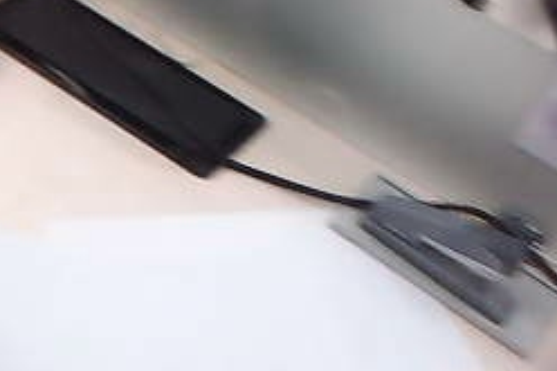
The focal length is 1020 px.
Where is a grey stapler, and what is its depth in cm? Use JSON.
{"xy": [459, 259], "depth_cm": 78.9}
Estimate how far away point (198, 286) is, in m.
0.73
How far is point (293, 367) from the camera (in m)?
0.70
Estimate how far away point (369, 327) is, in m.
0.75
